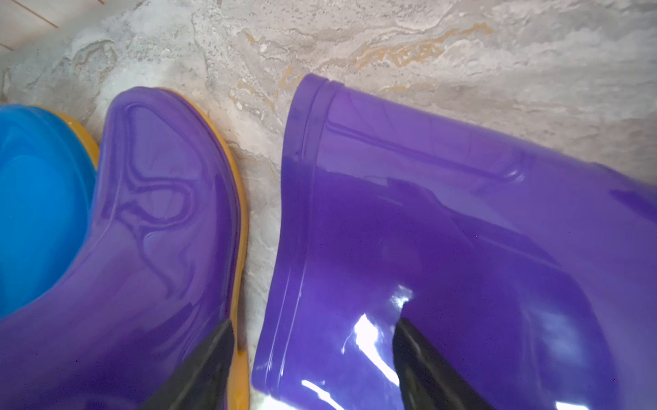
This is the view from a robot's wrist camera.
Q1. How far from pixel (80, 61) is pixel (293, 44)? Answer in cm.
A1. Around 20.0 centimetres.

Q2. Measure pixel (91, 156) to pixel (72, 18), straight line. Answer in cm.
A2. Around 13.6 centimetres.

Q3. Depth check: which is nearer the camera, pixel (72, 18) or pixel (279, 221)?
A3. Pixel (279, 221).

Q4. Relative to the camera, is pixel (437, 363) farther off than pixel (158, 97)? Write 1 for yes and 0 for no.
A4. 0

Q5. Distance of pixel (293, 44) from the lens? Answer in cm.
A5. Around 15.3 centimetres.

Q6. Estimate the camera's range to pixel (80, 61). Answer in cm.
A6. Around 20.2 centimetres.

Q7. Could you estimate how far pixel (91, 156) is from the camera? Answer in cm.
A7. Around 18.6 centimetres.

Q8. How long would a straight line from pixel (437, 363) to pixel (158, 97) be? Answer in cm.
A8. Around 18.5 centimetres.

